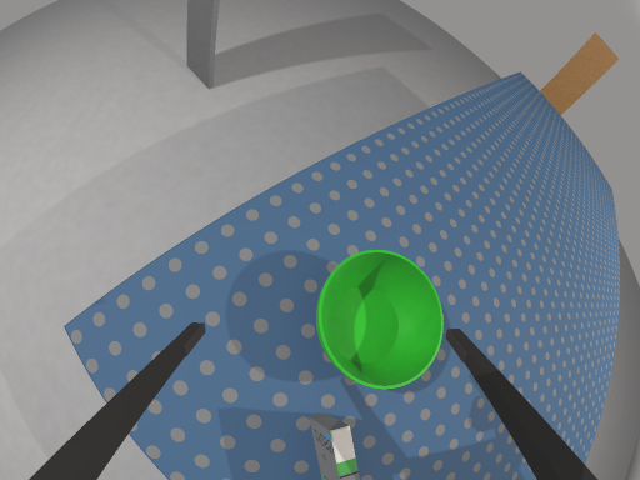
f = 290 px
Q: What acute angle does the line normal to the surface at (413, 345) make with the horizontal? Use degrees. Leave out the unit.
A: 28
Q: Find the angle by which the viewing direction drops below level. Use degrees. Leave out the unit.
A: 61
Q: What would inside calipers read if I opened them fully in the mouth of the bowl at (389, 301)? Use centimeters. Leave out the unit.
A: 10.7
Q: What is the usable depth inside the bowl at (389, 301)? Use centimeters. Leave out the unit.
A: 4.2
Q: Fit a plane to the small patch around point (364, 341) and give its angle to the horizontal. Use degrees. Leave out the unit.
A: 0
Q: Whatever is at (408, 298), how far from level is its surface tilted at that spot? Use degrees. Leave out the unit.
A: 61
